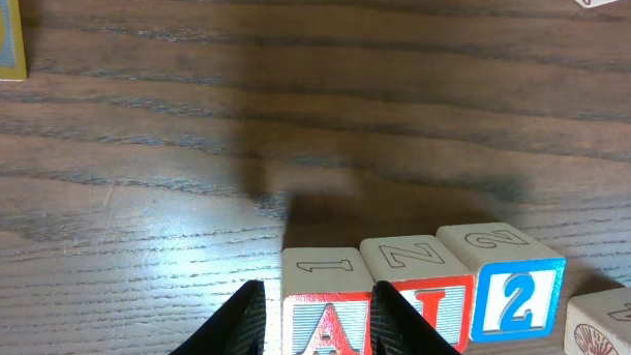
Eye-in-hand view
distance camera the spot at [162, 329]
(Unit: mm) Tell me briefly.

From the lens, the spot at [162, 329] is about 128 mm away.

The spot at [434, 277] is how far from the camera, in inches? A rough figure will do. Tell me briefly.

The spot at [434, 277] is at a depth of 4 in.

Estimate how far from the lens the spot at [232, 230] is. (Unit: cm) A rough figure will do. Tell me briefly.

Relative to the camera, the spot at [232, 230] sits at a depth of 12 cm.

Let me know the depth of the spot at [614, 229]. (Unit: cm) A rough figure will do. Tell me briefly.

The spot at [614, 229] appears at a camera distance of 14 cm.

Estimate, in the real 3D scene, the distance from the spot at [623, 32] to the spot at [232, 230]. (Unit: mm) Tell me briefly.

Straight-line distance, the spot at [623, 32] to the spot at [232, 230]: 156 mm.

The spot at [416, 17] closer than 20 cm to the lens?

yep

